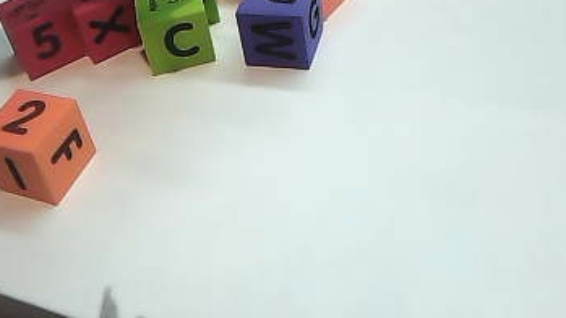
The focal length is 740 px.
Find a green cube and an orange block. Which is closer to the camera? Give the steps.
Green cube: at (171, 8), depth ≈ 55.3 cm
Orange block: at (36, 146), depth ≈ 46.3 cm
Compare the depths: 46.3 < 55.3
Closer to the camera: orange block
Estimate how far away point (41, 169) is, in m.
0.468
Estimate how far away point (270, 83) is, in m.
0.539
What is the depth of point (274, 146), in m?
0.488
